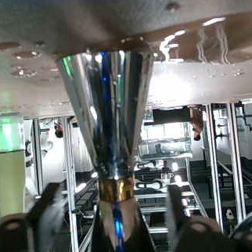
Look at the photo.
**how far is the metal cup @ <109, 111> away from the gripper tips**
0.077 meters

